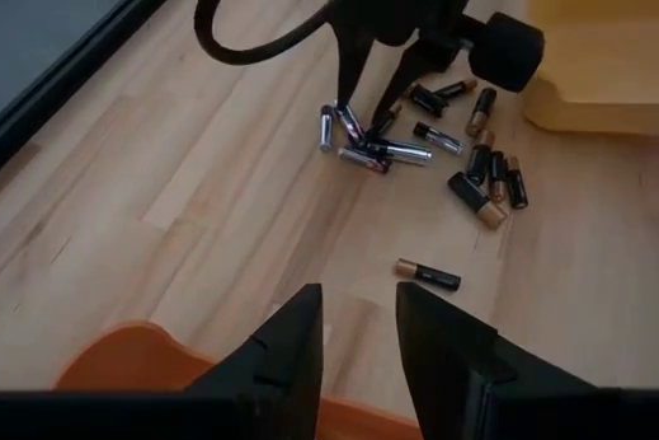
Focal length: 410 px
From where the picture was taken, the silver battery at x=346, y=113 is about 0.342 metres away.
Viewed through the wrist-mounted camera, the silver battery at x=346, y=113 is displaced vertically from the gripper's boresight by 0.031 metres up.
